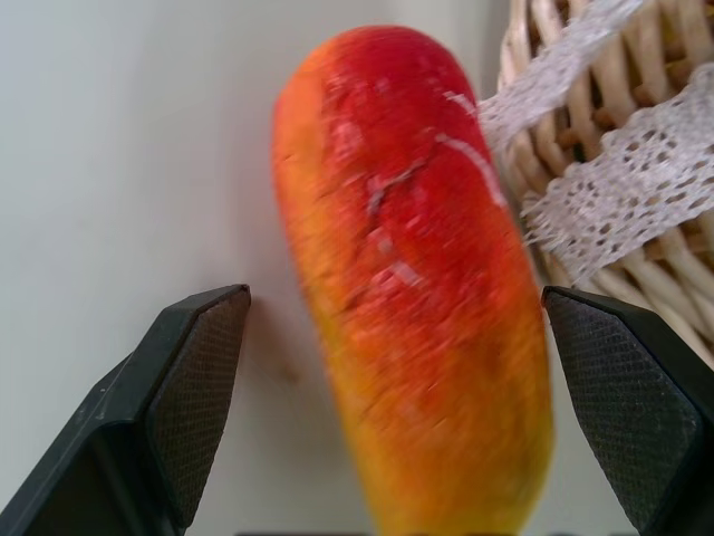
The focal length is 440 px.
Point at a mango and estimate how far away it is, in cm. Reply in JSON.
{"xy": [413, 280], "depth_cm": 7.5}
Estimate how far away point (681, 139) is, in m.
0.099
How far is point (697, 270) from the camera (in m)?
0.112
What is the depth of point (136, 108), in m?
0.101
